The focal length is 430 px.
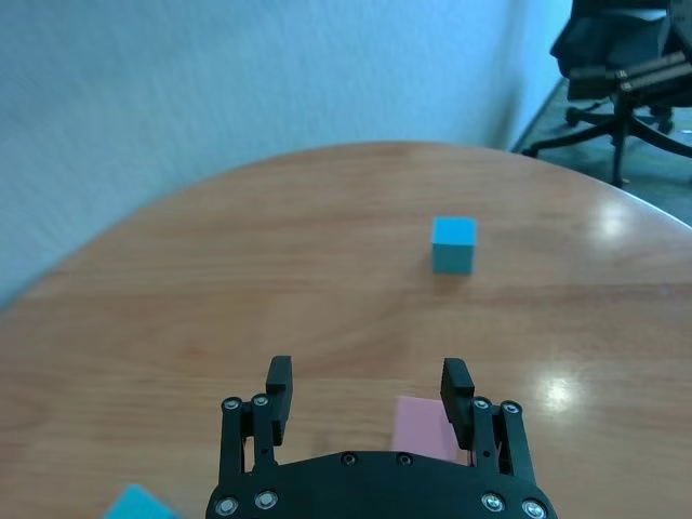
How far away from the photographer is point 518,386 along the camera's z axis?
0.248 m

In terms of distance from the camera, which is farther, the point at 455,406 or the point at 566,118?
the point at 566,118

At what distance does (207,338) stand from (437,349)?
0.164 metres

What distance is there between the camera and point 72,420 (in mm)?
276

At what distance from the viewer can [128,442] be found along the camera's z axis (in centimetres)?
25.8

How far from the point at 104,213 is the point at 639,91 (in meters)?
0.455

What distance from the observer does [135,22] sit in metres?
0.399

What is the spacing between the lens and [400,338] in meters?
0.285

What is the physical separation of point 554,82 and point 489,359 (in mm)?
2268

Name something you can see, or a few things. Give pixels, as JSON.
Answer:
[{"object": "office chair", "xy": [627, 65]}]

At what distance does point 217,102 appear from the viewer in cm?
50.4

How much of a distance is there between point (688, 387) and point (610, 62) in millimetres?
1397

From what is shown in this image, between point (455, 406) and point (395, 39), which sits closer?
point (455, 406)

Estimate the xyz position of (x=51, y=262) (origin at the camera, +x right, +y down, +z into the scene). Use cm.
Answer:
(-27.7, -0.2, 40.2)

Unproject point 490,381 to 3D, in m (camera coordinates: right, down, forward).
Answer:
(0.089, 0.070, 0.253)

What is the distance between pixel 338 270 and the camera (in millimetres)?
341

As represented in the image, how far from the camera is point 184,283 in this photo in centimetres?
35.7

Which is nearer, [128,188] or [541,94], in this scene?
[128,188]
